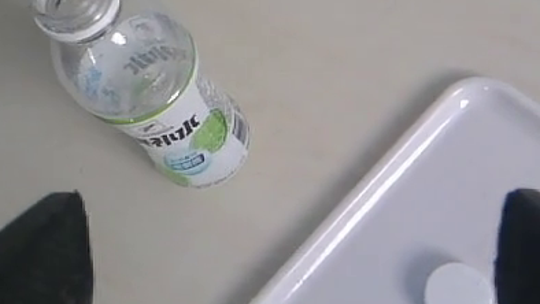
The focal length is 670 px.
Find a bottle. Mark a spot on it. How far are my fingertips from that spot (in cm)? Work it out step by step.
Where the fingertips would meet: pixel (296, 242), depth ~ 12.0 cm
Bottle: pixel (124, 58), depth ~ 34.9 cm
Ahead = object depth - fingertip depth = 34.9 - 12.0 = 22.9 cm
Right of the fingertips ~ -8.6 cm
Down from the fingertips ~ -3.1 cm
Distance = sqrt(ahead**2 + right**2 + down**2) = sqrt(22.9**2 + (-8.6)**2 + (-3.1)**2) = 24.7 cm
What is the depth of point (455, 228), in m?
0.439
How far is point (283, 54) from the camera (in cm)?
53.1
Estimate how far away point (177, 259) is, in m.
0.473
